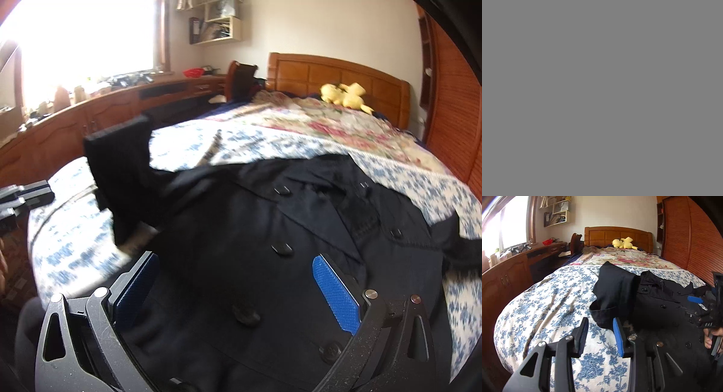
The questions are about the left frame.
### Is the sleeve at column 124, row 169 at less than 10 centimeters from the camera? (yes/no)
No

